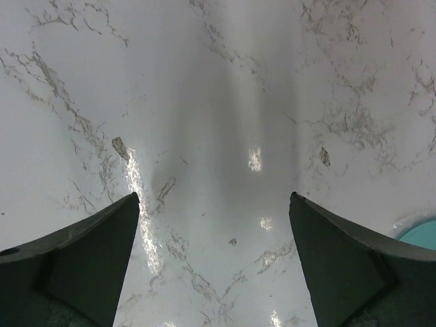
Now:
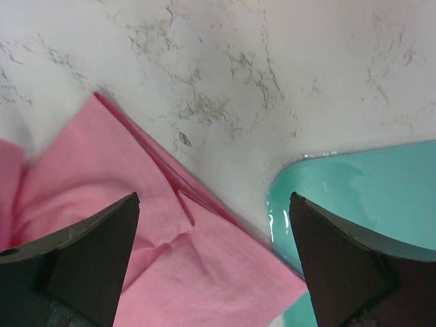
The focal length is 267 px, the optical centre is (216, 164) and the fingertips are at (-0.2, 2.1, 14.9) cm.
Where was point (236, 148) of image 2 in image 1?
[380, 185]
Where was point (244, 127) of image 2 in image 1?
[398, 164]
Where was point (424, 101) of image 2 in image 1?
out of view
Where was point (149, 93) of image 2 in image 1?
[302, 87]
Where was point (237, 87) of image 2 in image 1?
[409, 116]
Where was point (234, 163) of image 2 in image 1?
[370, 201]
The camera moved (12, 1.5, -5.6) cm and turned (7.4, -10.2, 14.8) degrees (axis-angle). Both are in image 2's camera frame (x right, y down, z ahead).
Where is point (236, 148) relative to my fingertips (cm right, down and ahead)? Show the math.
In image 1: (380, 185)
Lens distortion: small
With the camera's turn undone = (380, 185) rotated by (-7.4, 10.2, -14.8) degrees = (461, 169)
Parallax in x = 461 - 236 = 225 px
Pixels from centre = 461 - 216 = 245 px
Depth = (focal length * move right - pixels from centre * move ahead) / parallax = (267 * 12 - 245 * (-5.6)) / 225 = (3204 - (-1372)) / 225 = 4576 / 225 = 20.3 cm
Right of the camera = (x - centre x) * depth / focal length = (236 - 216) * 20.3 / 267 = 1.5 cm
Down from the camera = (y - centre y) * depth / focal length = (148 - 164) * 20.3 / 267 = -1.2 cm
From the fingertips = (right, down, depth) - fingertips = (1.5, -1.2, 20.3) - (-0.2, 2.1, 14.9) = (1.7, -3.3, 5.4) cm
Between the fingers? no
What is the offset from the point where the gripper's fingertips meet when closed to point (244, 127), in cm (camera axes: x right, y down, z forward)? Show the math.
In image 1: (398, 164)
Lens distortion: small
With the camera's turn undone = (398, 164) rotated by (-7.4, 10.2, -14.8) degrees = (474, 140)
Parallax in x = 474 - 244 = 230 px
Pixels from centre = 474 - 216 = 258 px
Depth = (focal length * move right - pixels from centre * move ahead) / parallax = (267 * 12 - 258 * (-5.6)) / 230 = (3204 - (-1444.8)) / 230 = 4648.8 / 230 = 20.2 cm
Right of the camera = (x - centre x) * depth / focal length = (244 - 216) * 20.2 / 267 = 2.1 cm
Down from the camera = (y - centre y) * depth / focal length = (127 - 164) * 20.2 / 267 = -2.8 cm
From the fingertips = (right, down, depth) - fingertips = (2.1, -2.8, 20.2) - (-0.2, 2.1, 14.9) = (2.3, -4.9, 5.3) cm
Between the fingers? no
